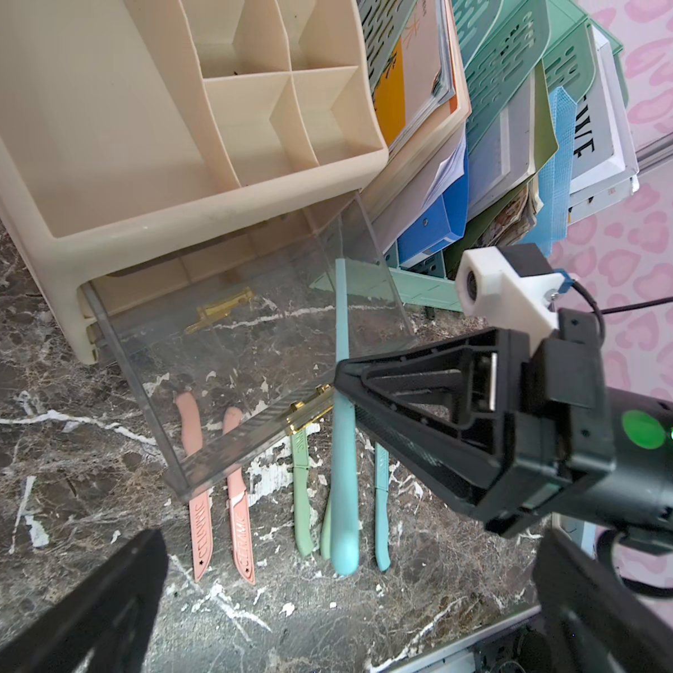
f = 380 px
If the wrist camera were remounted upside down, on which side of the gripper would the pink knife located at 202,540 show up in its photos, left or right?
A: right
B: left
A: right
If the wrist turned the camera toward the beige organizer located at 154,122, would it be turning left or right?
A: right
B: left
B: left
